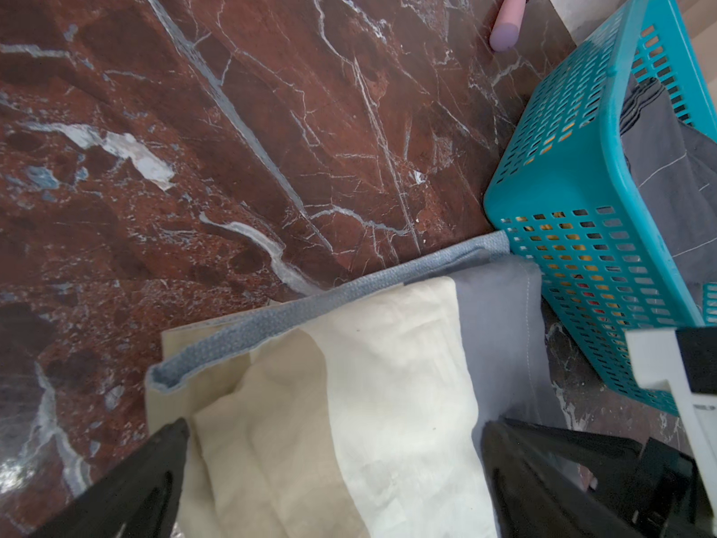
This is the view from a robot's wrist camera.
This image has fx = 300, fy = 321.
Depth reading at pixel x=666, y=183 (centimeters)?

around 33.2 cm

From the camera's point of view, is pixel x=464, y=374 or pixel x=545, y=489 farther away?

pixel x=464, y=374

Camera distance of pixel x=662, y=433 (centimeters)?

around 45.6 cm

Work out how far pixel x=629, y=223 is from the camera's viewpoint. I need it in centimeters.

around 19.2 cm

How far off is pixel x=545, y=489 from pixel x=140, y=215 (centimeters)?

around 16.8 cm

